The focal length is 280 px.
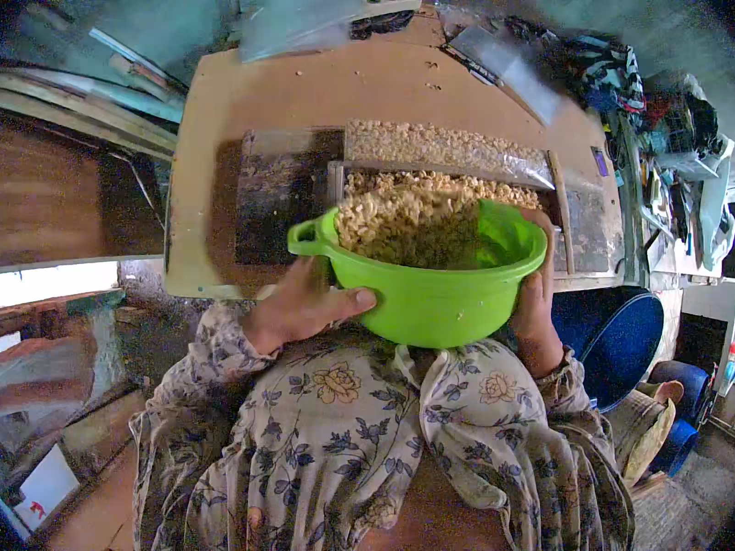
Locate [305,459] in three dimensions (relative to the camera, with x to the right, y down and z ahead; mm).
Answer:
(-40, 119, 151)

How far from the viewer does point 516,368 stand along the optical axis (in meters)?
0.217

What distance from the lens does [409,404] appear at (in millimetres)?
184

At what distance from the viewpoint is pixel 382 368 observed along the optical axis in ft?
0.685

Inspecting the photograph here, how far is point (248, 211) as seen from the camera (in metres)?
0.398

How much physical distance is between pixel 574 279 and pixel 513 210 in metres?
0.389

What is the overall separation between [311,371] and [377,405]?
0.200 feet

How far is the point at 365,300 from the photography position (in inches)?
7.70

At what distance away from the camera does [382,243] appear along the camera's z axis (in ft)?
1.002

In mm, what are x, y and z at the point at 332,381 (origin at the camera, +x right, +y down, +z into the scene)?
(-26, 79, 201)

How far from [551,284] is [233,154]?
473mm

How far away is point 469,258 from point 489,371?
0.164 meters

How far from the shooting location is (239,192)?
1.298 ft

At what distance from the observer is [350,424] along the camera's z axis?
0.572 feet

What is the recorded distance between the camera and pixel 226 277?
421 mm

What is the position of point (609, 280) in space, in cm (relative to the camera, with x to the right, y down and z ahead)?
(57.5, 1.3, 48.9)
